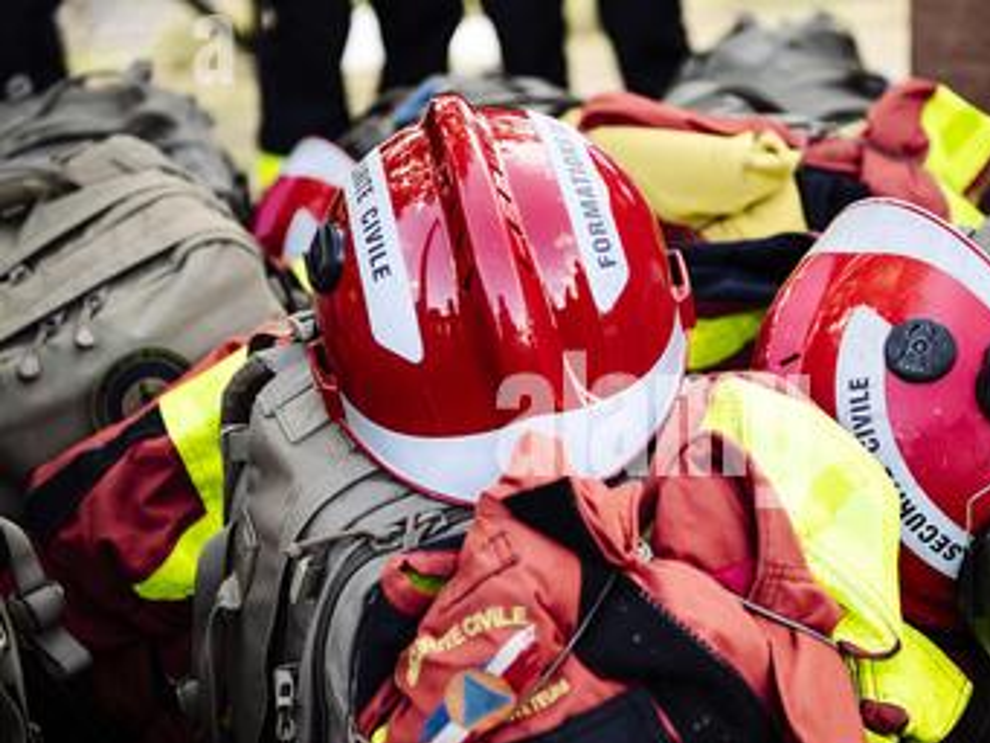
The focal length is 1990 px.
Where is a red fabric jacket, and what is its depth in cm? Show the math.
Position in the image: (625, 657)
Edges: (410, 605), (857, 727)
Apparent size = √((857 − 410)² + (727 − 605)²) = 463 px
Actual size ≈ 27.6 cm
Distance from the camera = focal length × actual size / apparent size = 1990 × 27.6 / 463 = 118.6 cm
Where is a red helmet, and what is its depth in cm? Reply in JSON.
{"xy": [956, 401], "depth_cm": 139.8}
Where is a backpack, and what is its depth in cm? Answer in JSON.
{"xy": [288, 584], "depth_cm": 132.9}
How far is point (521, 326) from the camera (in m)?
1.317
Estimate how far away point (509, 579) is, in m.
1.166
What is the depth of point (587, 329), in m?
1.344
